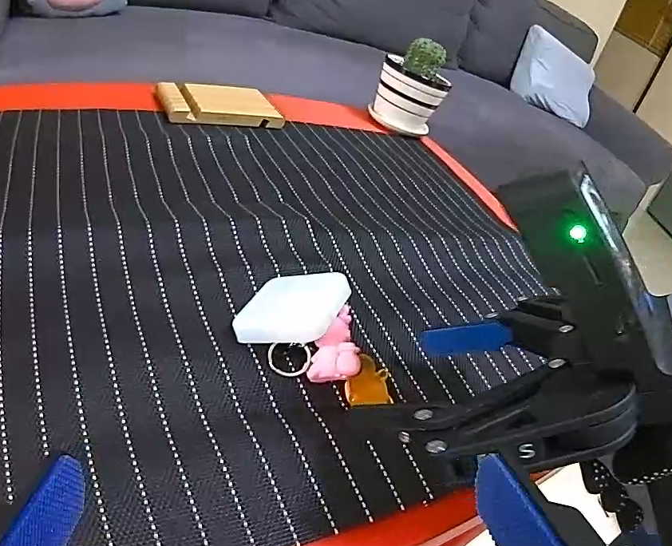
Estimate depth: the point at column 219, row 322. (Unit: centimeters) Close to 28.2 centimeters.
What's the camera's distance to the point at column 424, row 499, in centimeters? Approximately 23.7 centimeters.
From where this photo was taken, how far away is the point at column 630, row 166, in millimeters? Estimated at 1629 millimeters.
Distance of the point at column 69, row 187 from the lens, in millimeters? That's 327 millimeters.
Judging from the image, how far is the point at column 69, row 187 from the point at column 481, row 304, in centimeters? Looks like 34.2 centimeters.
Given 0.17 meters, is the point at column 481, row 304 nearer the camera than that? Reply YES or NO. NO
